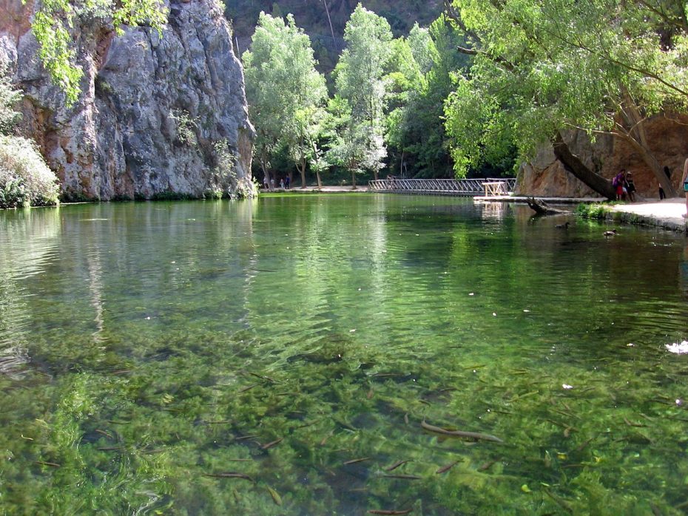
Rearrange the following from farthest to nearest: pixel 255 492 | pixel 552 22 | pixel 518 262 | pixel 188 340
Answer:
1. pixel 552 22
2. pixel 518 262
3. pixel 188 340
4. pixel 255 492

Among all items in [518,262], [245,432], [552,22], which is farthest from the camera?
[552,22]

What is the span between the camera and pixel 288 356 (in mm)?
5367

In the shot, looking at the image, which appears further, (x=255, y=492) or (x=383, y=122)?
(x=383, y=122)

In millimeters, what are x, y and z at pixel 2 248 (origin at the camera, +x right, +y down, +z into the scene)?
(-7214, -195, 13359)

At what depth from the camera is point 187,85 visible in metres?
46.6

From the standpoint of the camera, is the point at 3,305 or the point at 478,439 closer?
the point at 478,439

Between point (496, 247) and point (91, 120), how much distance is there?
31689mm

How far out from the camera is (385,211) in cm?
2688

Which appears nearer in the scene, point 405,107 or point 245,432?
point 245,432

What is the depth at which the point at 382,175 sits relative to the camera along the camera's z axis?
7031 cm

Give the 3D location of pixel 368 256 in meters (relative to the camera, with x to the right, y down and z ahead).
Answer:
(0.47, -0.03, 11.94)

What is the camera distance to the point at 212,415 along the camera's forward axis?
4.08 meters

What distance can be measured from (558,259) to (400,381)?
7.39 metres

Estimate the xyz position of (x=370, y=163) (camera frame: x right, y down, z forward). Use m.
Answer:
(2.61, -9.37, 62.81)

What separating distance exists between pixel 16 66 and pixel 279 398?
119 feet

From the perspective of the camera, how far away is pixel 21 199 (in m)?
29.5

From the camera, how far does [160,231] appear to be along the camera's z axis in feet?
58.2

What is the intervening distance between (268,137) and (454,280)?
58.3 metres

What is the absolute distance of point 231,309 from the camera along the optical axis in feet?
23.8

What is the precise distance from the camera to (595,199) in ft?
93.2

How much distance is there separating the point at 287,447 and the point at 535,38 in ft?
65.4

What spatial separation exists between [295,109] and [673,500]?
62157mm
